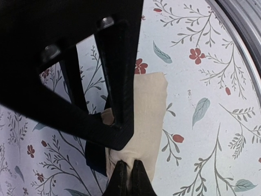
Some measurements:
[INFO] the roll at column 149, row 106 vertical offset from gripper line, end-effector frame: Up by 0.040 metres
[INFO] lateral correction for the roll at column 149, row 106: Right by 0.014 metres
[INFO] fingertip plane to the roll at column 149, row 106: 0.020 metres
